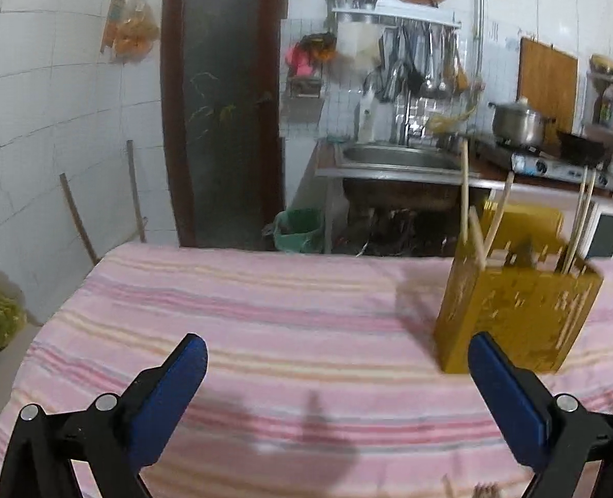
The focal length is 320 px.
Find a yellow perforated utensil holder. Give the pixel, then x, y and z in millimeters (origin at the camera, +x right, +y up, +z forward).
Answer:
(516,311), at (187, -57, 237)

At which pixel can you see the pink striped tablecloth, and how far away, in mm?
(284,321), 357 mm

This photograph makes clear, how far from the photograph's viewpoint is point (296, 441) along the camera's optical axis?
0.751ft

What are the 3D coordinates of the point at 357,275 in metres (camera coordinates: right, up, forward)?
(0.070, -0.036, 0.437)

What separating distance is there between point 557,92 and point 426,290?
1681 millimetres

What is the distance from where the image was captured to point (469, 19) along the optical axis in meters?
1.09

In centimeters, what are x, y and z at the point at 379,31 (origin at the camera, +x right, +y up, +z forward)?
(29.2, 93.5, 110.7)

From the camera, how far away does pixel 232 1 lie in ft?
3.79

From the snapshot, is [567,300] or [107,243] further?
[107,243]

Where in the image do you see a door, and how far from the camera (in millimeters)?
(228, 115), 1448 millimeters

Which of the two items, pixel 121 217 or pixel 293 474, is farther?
pixel 121 217

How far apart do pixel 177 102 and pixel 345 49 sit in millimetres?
873

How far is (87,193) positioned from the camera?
3.958 ft

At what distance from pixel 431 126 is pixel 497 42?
0.62m

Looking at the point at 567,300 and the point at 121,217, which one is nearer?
the point at 567,300

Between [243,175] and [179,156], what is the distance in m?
0.37

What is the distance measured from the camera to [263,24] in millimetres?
1209

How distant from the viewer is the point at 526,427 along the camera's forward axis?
0.188ft

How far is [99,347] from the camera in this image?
29.7cm

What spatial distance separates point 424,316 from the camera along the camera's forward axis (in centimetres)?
36.0
